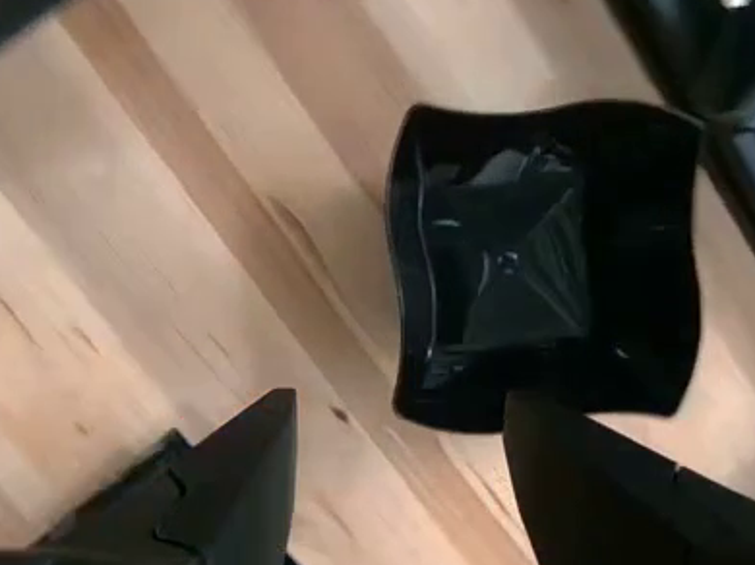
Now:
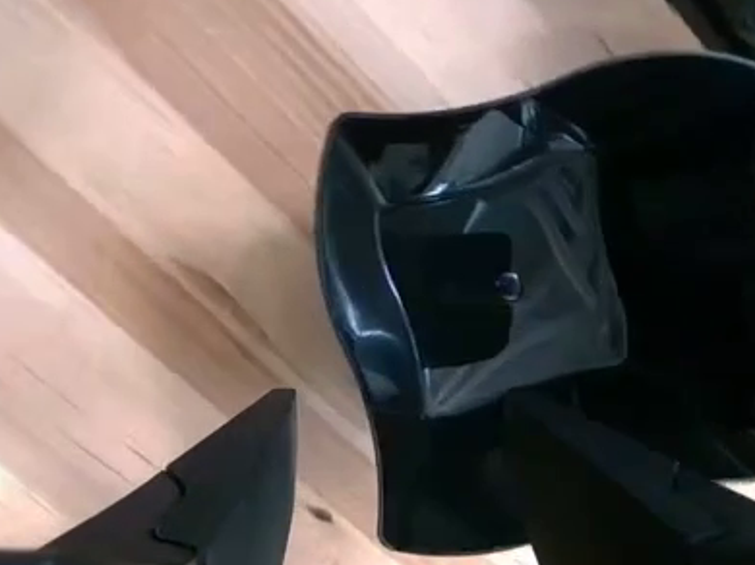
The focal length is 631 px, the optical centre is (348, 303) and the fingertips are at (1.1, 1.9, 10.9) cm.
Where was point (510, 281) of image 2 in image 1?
[510, 259]
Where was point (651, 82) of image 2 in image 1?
[622, 123]
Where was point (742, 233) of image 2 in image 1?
[675, 246]
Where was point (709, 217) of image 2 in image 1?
[654, 232]
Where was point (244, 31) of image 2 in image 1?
[346, 40]
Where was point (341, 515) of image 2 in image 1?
[355, 418]
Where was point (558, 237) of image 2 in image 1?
[551, 231]
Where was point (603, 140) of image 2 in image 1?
[588, 163]
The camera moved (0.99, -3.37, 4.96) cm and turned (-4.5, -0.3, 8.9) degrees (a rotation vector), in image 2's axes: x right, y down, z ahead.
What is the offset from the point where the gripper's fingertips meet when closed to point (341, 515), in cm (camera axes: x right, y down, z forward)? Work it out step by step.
Same point in image 1: (355, 418)
Lens distortion: small
With the camera's turn undone = (355, 418) rotated by (4.5, 0.3, -8.9) degrees = (372, 365)
Disparity in y = 365 - 515 = -150 px
Pixels from centre = 365 - 303 = 62 px
Depth = (focal length * move down - pixels from centre * move ahead) / disparity = (631 * (-3.37) - 62 * 4.96) / (-150) = (-2126.47 - 307.52) / (-150) = -2433.99 / (-150) = 16.2 cm
Right of the camera = (x - centre x) * depth / focal length = (341 - 348) * 16.2 / 631 = -0.2 cm
Down from the camera = (y - centre y) * depth / focal length = (515 - 303) * 16.2 / 631 = 5.4 cm
Offset = (right, down, depth) - fingertips = (-0.2, 5.4, 16.2) - (1.1, 1.9, 10.9) = (-1.3, 3.5, 5.3) cm
Between the fingers? no
